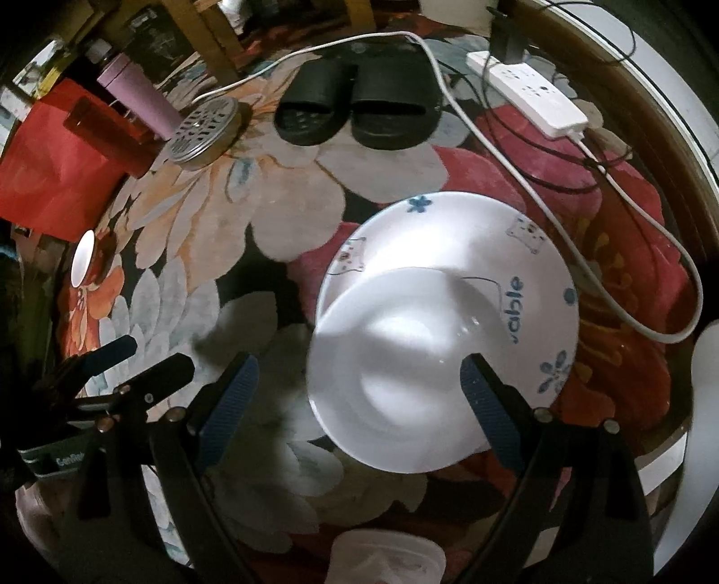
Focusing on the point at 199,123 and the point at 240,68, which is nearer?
the point at 199,123

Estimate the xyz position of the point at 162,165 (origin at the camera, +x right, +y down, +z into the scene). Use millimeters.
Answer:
(-347, -217, 373)

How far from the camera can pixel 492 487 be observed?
17.2 centimetres

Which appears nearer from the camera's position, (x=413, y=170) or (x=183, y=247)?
(x=413, y=170)

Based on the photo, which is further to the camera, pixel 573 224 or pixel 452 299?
pixel 573 224

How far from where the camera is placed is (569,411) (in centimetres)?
17.4

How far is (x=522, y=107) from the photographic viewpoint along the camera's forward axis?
24.2 cm

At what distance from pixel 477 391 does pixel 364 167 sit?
0.250 metres

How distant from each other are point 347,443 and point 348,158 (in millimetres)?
272

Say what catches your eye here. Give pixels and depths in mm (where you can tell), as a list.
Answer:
- red tumbler [112, 139]
- white bowl [404, 386]
- pink bottle [134, 94]
- round metal lid [205, 130]: 309 mm
- white power strip [530, 94]: 231 mm

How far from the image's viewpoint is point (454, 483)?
18.2 cm

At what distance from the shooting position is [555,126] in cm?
21.6

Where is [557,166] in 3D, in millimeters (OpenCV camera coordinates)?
(231, -137, 231)

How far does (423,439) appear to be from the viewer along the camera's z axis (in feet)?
0.435

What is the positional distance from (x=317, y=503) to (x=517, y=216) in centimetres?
29.7

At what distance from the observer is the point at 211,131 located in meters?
0.301

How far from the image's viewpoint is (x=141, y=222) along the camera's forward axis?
1.138 feet

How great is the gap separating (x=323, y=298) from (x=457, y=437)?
0.417 ft
